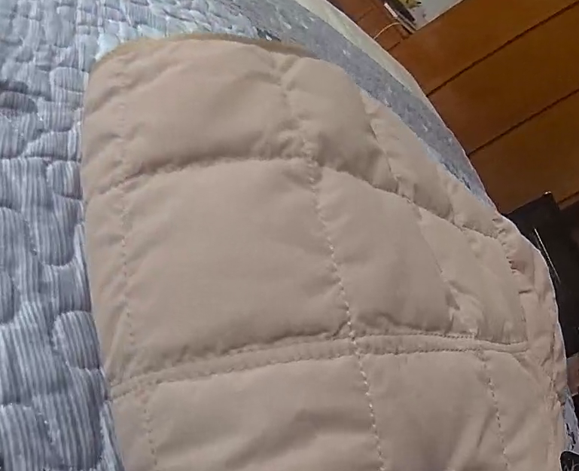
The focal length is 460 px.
Prompt: Could you figure out which of pixel x=305, y=380 and pixel x=470, y=31 is farther away?
A: pixel x=305, y=380 B: pixel x=470, y=31
Response: B

Prompt: Could you figure out which of pixel x=424, y=469 and pixel x=534, y=42 is farther away?
A: pixel x=534, y=42 B: pixel x=424, y=469
Response: A

Prompt: Could you figure out which of pixel x=500, y=338 and pixel x=117, y=28 is farther away?
A: pixel x=500, y=338 B: pixel x=117, y=28
Response: B

Prompt: Range to pixel x=227, y=111?
A: 5.3 cm B: 8.4 cm C: 3.3 cm D: 13.3 cm
Response: D

